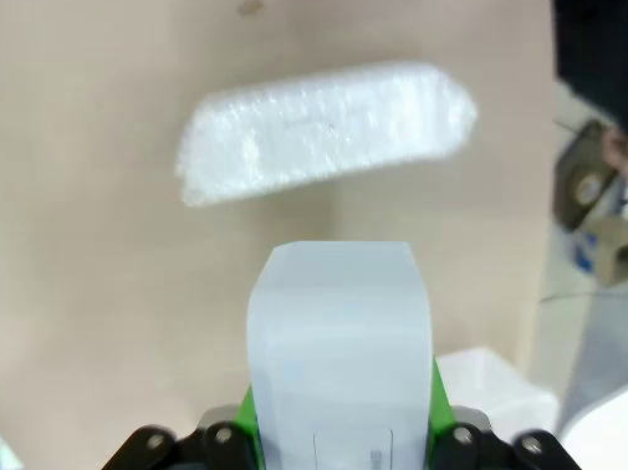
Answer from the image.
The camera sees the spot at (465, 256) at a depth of 381mm.
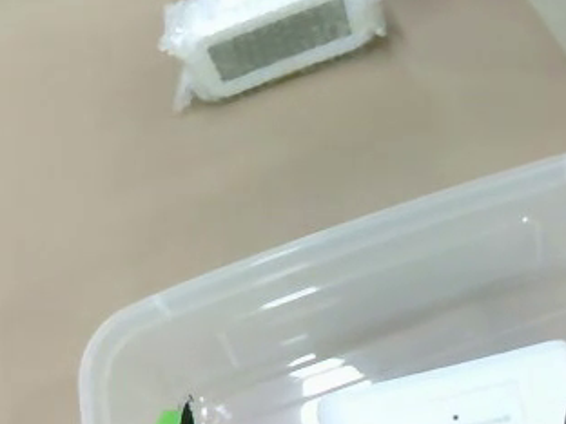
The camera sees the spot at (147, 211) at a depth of 491mm.
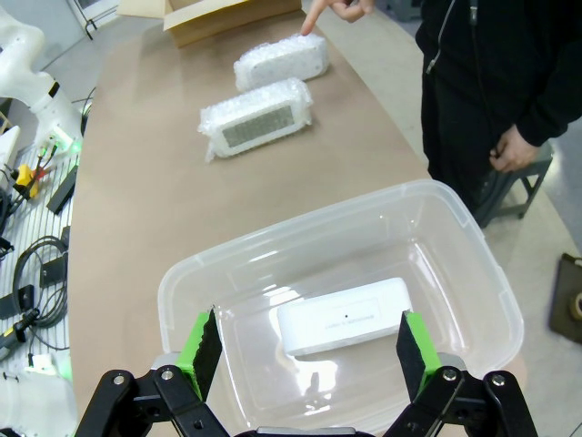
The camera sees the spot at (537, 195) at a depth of 1366mm.
